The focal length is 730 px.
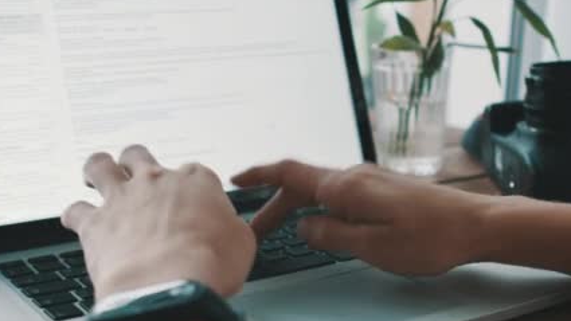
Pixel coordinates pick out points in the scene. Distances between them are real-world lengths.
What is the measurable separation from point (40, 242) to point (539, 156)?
1.58 feet

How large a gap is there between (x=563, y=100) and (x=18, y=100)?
0.51 m

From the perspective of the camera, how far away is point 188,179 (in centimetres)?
52

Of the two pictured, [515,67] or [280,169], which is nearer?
[280,169]

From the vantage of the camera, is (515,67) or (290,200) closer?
(290,200)

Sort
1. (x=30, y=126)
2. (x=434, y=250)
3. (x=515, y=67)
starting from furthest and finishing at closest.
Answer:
(x=515, y=67)
(x=30, y=126)
(x=434, y=250)

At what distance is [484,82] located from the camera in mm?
1647

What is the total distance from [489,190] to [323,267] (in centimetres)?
33

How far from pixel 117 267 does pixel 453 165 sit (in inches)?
25.0

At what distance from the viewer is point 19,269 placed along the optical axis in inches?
22.8

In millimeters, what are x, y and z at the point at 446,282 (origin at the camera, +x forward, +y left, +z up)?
(546, -123, -93)

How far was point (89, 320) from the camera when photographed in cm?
36

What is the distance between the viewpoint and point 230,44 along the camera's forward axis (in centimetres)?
72

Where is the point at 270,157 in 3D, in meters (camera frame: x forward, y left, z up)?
(0.74, 0.01, 0.00)

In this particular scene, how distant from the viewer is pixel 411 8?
6.85ft

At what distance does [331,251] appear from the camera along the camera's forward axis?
60 cm

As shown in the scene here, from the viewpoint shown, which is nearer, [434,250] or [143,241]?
[143,241]

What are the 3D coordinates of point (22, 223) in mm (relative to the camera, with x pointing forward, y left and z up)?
(624, 224, -54)

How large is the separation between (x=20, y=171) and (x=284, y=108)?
0.26m

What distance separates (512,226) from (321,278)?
0.15m

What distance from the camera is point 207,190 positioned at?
511 mm

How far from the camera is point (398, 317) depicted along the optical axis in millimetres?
486

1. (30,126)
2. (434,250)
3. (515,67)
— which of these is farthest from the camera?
(515,67)
